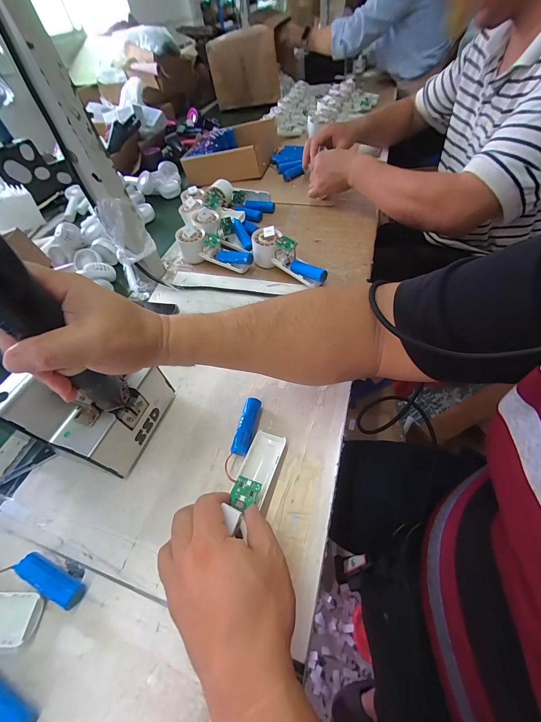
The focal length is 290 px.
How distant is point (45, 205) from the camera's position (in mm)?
865

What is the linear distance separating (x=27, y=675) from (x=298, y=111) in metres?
1.506

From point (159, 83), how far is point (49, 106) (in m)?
1.296

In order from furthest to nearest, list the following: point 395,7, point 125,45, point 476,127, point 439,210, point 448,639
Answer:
point 125,45
point 395,7
point 476,127
point 439,210
point 448,639

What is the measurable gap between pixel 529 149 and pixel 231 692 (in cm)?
69.7

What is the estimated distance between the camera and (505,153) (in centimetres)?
43.2

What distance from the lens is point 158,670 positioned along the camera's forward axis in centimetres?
25.2

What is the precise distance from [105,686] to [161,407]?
0.257 m

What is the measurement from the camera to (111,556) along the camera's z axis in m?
0.306

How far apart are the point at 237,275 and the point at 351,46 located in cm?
118.3

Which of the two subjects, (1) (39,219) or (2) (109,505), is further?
(1) (39,219)

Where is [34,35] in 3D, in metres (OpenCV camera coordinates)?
(-0.269, -0.372, 0.328)

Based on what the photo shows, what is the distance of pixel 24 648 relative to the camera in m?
0.269

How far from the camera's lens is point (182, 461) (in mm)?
359

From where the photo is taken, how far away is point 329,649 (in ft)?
2.475

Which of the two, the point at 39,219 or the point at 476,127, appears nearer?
the point at 476,127

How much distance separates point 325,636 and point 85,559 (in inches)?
30.74

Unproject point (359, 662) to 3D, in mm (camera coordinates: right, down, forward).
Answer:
(227, 772, 736)

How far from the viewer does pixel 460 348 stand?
216mm

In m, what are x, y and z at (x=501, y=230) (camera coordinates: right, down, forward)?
(0.488, -0.275, 0.607)

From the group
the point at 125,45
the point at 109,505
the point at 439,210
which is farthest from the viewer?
the point at 125,45

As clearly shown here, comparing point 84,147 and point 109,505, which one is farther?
point 84,147

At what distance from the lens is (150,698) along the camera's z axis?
0.242 metres
